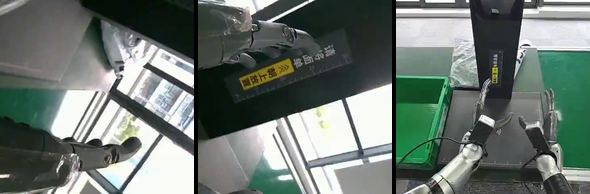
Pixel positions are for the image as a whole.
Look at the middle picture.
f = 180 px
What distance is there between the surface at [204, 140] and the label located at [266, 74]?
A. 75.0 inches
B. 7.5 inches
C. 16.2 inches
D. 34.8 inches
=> B
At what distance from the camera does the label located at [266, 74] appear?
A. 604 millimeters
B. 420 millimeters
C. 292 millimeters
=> C
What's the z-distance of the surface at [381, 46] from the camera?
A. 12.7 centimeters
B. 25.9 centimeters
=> B
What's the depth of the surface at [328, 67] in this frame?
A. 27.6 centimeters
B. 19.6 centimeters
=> A
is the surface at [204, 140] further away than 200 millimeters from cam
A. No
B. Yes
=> B
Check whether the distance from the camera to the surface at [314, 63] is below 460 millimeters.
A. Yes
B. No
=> A
